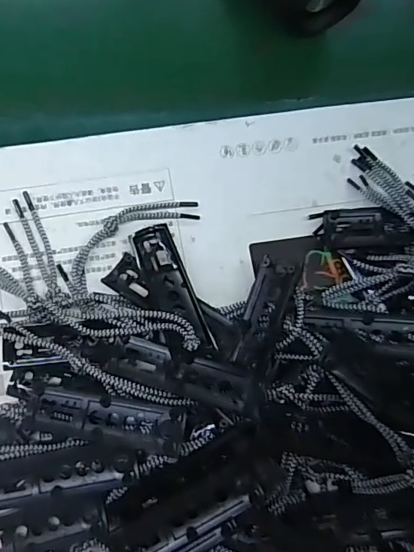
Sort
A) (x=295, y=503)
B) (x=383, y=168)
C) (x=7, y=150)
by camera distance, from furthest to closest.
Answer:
(x=383, y=168), (x=7, y=150), (x=295, y=503)

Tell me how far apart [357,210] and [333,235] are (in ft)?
0.09

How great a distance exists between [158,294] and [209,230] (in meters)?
0.07

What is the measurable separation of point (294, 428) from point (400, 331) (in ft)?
0.30

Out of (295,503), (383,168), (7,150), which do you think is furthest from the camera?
(383,168)

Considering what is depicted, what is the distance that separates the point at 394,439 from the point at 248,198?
7.41 inches

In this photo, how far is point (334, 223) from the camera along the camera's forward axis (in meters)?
0.35

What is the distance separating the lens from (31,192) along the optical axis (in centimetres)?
32.7

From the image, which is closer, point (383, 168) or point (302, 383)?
point (302, 383)

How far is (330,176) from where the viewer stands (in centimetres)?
36.3

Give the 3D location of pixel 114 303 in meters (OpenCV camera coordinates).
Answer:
(-0.062, 0.019, 0.310)

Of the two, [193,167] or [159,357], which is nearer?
[159,357]

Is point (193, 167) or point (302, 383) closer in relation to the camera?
point (302, 383)

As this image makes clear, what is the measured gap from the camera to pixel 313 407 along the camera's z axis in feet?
0.98

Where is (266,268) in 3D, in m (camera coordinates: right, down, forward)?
(0.039, -0.005, 0.321)

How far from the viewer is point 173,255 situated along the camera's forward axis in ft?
1.05

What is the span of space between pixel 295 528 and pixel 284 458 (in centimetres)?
4.2

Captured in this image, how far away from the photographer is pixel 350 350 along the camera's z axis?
302 mm

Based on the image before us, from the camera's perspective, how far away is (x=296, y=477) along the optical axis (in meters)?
0.29

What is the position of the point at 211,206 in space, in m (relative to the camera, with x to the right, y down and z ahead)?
(0.003, -0.051, 0.347)

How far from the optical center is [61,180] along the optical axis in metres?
0.33

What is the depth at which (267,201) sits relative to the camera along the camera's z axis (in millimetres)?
353

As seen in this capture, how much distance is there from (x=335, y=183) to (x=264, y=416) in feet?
0.59
